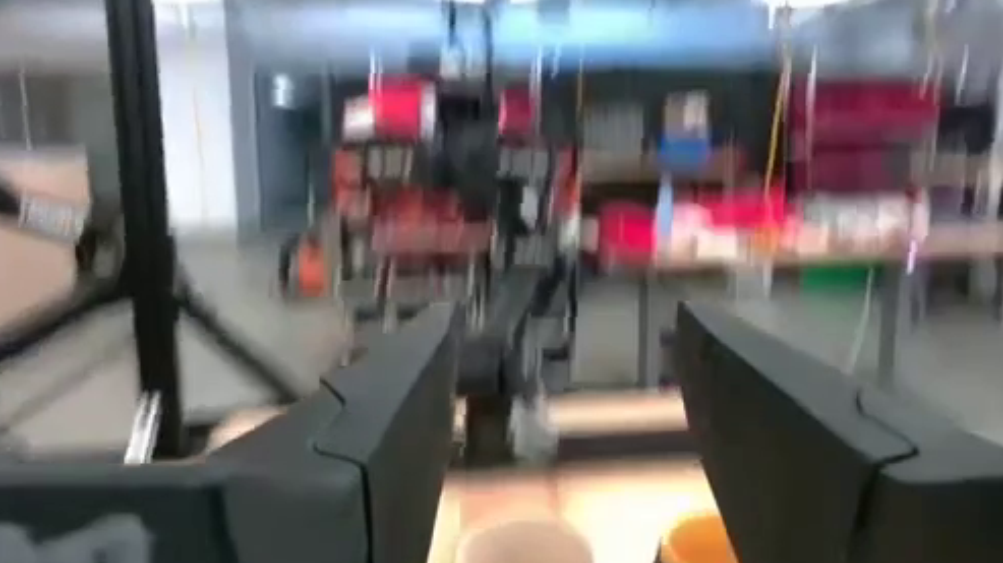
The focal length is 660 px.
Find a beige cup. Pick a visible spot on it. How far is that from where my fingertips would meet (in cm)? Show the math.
Where the fingertips would meet: pixel (564, 327), depth: about 10.9 cm
Beige cup: pixel (527, 545), depth: about 41.1 cm
Forward = object depth - fingertip depth = 41.1 - 10.9 = 30.2 cm
Right of the fingertips: about 0.7 cm
Down from the fingertips: about 18.9 cm
Straight-line distance = sqrt(forward^2 + right^2 + down^2) = sqrt(30.2^2 + 0.7^2 + 18.9^2) = 35.6 cm
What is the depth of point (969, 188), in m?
3.144
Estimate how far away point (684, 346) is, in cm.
10.1
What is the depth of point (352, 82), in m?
4.563
